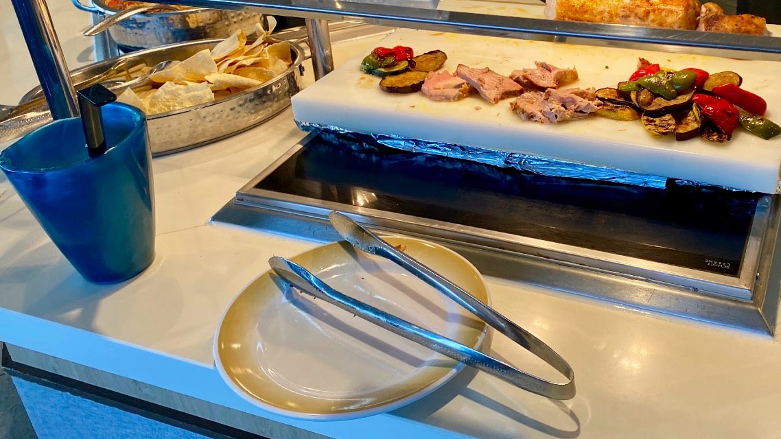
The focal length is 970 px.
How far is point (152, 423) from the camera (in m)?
1.010
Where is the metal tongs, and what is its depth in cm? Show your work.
Pixel: (419, 333)
Opposite edges: (272, 258), (575, 385)
Size in the image = √((575 - 272)² + (385 - 258)²) = 329 px
Real size ≈ 26.5 cm
Depth = focal length · real size / size in the image = 970 · 26.5 / 329 = 78.1 cm
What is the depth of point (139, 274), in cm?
97.3
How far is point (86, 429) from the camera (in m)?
1.076
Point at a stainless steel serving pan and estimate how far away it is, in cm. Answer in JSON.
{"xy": [170, 121], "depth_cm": 114.0}
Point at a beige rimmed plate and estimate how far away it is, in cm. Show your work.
Pixel: (342, 340)
Opposite edges: (217, 366), (487, 298)
Size in the image = √((487 - 217)² + (366 - 298)²) = 278 px
Real size ≈ 23.6 cm
Depth = focal length · real size / size in the image = 970 · 23.6 / 278 = 82.3 cm
